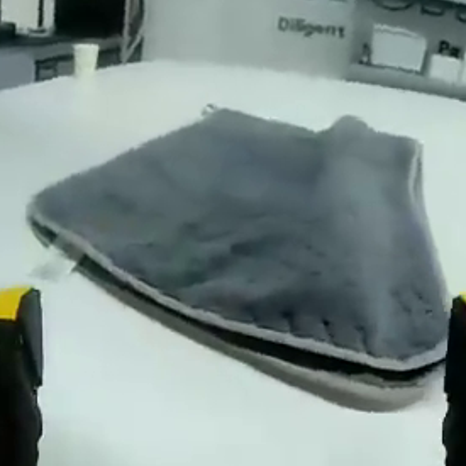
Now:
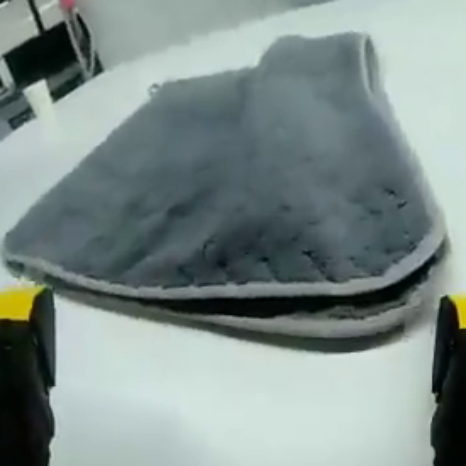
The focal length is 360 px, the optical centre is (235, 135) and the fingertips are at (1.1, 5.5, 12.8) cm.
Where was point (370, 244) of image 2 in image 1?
[402, 334]
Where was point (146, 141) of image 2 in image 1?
[203, 161]
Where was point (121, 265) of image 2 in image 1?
[176, 280]
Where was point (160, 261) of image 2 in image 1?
[222, 292]
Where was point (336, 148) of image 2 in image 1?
[385, 243]
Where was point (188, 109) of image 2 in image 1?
[247, 147]
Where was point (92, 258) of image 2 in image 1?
[143, 262]
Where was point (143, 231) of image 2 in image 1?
[201, 254]
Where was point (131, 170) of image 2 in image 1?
[187, 185]
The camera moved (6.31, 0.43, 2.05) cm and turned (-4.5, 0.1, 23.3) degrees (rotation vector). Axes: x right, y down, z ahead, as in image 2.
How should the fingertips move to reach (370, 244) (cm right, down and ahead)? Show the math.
Match in image 1: (402, 334)
Lens distortion: too large to triangulate
Estimated depth ≈ 13.6 cm
Right of the camera ≈ 5.6 cm
Down from the camera ≈ 4.5 cm
From the fingertips = (right, down, depth) − fingertips = (5.6, 4.5, 13.6) − (1.1, 5.5, 12.8) = (4.5, -1.0, 0.8) cm
Is that point where the fingertips would close? maybe
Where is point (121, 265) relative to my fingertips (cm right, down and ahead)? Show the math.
Match in image 1: (176, 280)
Lens distortion: too large to triangulate
Estimated depth ≈ 18.3 cm
Right of the camera ≈ -6.3 cm
Down from the camera ≈ 7.2 cm
From the fingertips = (right, down, depth) − fingertips = (-6.3, 7.2, 18.3) − (1.1, 5.5, 12.8) = (-7.4, 1.7, 5.5) cm
Is that point where the fingertips would close? no
